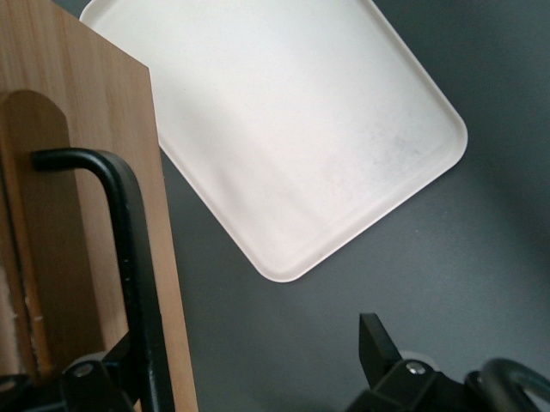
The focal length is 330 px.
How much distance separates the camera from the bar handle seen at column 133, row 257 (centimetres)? 11.2 centimetres
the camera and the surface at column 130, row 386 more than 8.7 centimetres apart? yes
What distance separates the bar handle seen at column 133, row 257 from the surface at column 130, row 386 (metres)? 0.043 metres
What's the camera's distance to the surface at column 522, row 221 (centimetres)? 35.3 centimetres
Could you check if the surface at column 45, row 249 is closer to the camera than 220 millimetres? yes
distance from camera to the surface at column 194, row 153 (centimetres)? 37.9 centimetres
